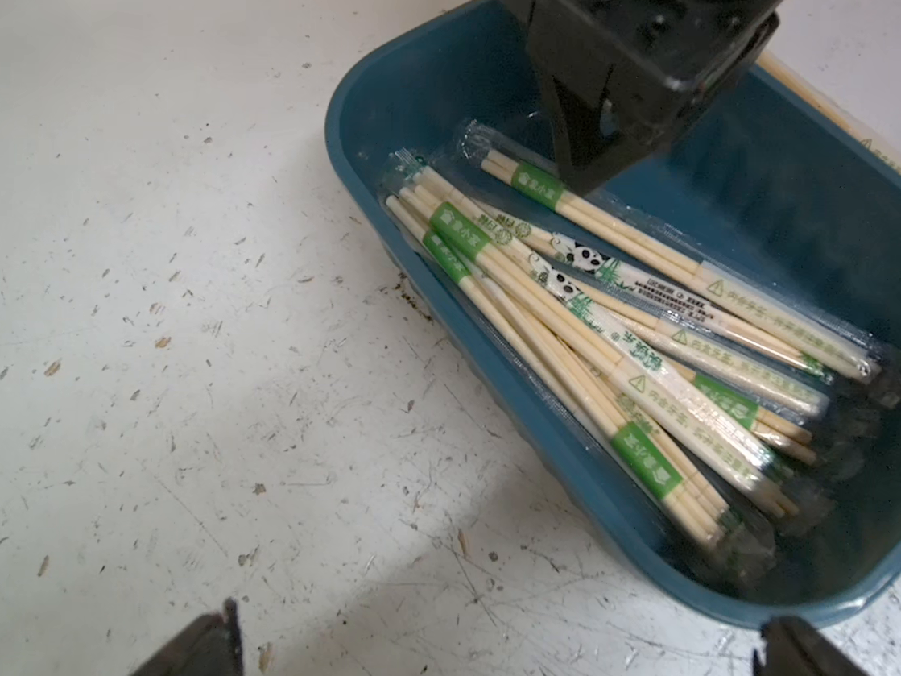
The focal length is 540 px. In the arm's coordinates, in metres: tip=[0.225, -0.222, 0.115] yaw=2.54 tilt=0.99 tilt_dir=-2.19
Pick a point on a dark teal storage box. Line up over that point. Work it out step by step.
Dark teal storage box: at (769, 186)
Where the gripper would land: (495, 652)
Offset right in the image ≈ 0.124 m
Offset up in the image ≈ 0.173 m
Image right, in the arm's axes = (cos(yaw), sin(yaw)) = (cos(2.54), sin(2.54)) = (-0.824, 0.566)
Image up, in the arm's axes = (-sin(yaw), cos(yaw)) = (-0.566, -0.824)
Move = offset right · image right + offset up · image up = 0.124 · (-0.824, 0.566) + 0.173 · (-0.566, -0.824) = (-0.200, -0.072) m
Target = tip + move = (0.225, -0.222) + (-0.200, -0.072) = (0.025, -0.294) m
Length of the move = √((-0.200)² + (-0.072)²) = 0.213 m
Lined up to begin with (within 0.02 m)? 0.213 ≥ 0.02, so no
